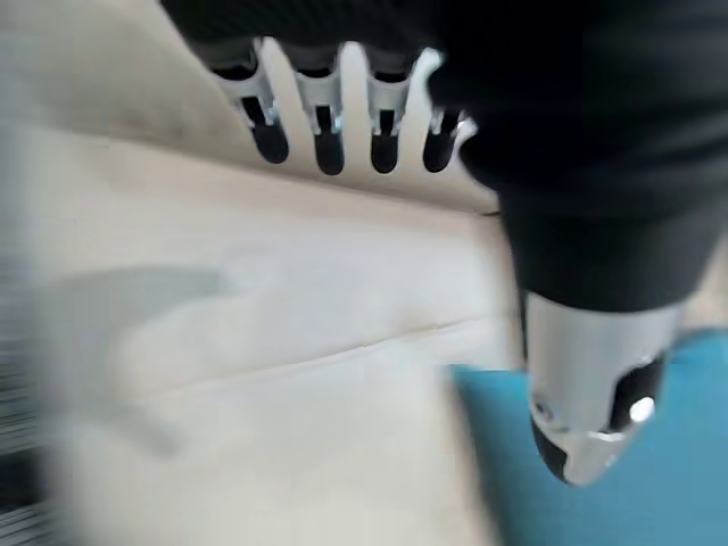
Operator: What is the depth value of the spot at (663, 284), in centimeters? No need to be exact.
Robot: It's 6 centimeters away.
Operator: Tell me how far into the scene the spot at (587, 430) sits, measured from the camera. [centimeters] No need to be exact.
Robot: Close to 9 centimeters.
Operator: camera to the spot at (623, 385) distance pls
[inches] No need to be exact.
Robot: 3 inches, roughly.
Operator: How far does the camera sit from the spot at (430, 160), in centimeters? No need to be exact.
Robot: 18 centimeters or so.
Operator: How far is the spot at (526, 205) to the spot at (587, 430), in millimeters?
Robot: That's roughly 64 millimeters.
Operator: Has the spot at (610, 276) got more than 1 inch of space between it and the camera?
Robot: Yes
